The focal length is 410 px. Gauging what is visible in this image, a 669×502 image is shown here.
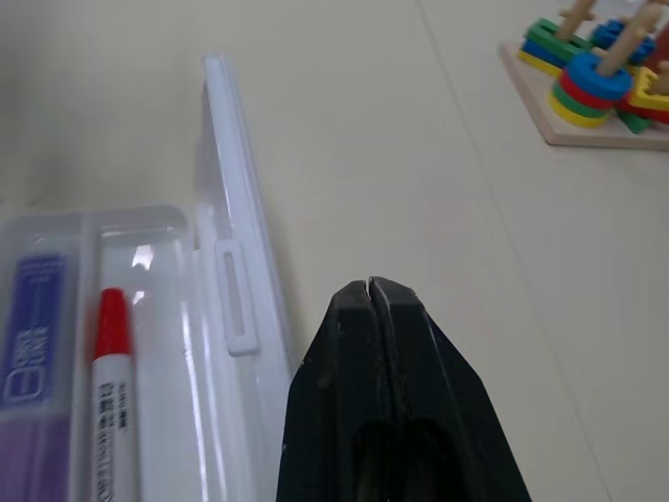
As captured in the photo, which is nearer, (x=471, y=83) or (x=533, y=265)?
(x=533, y=265)

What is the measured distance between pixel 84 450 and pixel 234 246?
0.353 ft

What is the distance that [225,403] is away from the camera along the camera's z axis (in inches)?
7.07

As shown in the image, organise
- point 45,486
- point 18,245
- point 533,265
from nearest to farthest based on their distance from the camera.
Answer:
point 45,486, point 18,245, point 533,265

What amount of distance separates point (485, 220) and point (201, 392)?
200 millimetres

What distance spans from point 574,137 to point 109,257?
34.2 centimetres

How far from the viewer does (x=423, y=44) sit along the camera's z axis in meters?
0.362

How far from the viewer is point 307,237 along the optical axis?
0.760ft

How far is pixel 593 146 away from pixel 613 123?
0.039 metres

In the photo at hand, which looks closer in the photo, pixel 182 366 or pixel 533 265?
pixel 182 366

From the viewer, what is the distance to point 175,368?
184 millimetres

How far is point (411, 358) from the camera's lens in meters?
0.066

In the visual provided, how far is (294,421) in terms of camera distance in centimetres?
6.1

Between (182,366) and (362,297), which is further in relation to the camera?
(182,366)

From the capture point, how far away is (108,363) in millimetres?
176

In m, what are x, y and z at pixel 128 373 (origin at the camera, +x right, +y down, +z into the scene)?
(-0.087, 0.054, 0.178)

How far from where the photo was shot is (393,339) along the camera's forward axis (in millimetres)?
70

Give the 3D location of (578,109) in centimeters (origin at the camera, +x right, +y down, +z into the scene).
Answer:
(19.9, -11.3, 32.6)

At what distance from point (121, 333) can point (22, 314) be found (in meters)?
0.040

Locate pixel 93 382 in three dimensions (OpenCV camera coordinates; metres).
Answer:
(-0.100, 0.056, 0.173)

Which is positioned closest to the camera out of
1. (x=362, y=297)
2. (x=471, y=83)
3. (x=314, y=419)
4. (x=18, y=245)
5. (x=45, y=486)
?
(x=314, y=419)

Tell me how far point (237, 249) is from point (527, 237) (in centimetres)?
21.2

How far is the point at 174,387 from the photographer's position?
180mm
